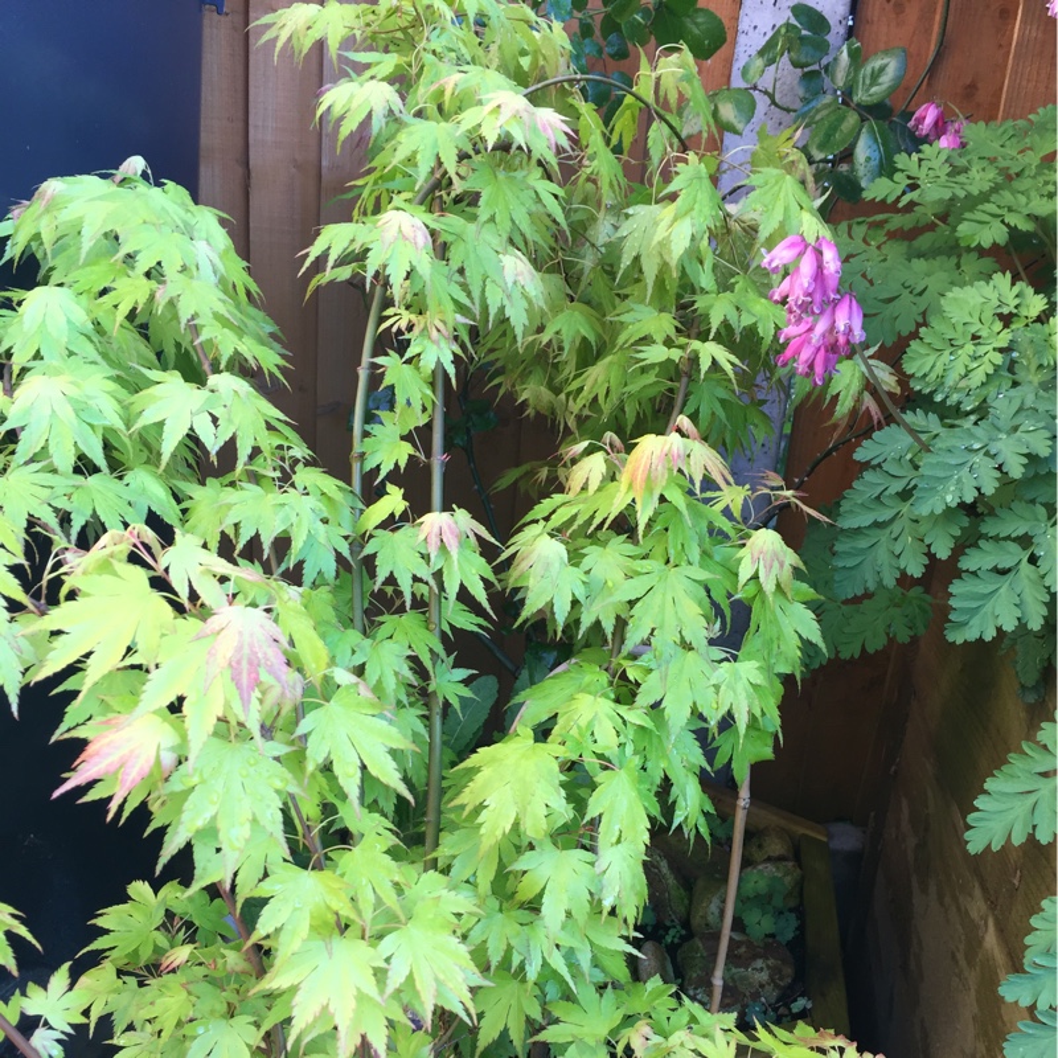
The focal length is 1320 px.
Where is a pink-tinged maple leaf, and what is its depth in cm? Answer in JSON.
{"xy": [124, 754], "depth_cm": 64.0}
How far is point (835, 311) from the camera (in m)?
0.81
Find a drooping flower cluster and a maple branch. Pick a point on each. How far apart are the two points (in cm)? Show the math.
Drooping flower cluster: pixel (813, 307), depth ~ 80.8 cm
Maple branch: pixel (435, 627), depth ~ 85.5 cm
Gap in the image plane ~ 30.7 cm
Depth gap = 85.5 - 80.8 = 4.7 cm
Total distance = sqrt(gap in the image plane**2 + depth gap**2) = sqrt(30.7**2 + 4.7**2) = 31.1 cm
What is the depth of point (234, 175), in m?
1.17
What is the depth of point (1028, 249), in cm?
90.1
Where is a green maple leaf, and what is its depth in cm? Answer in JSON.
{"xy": [622, 837], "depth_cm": 78.2}
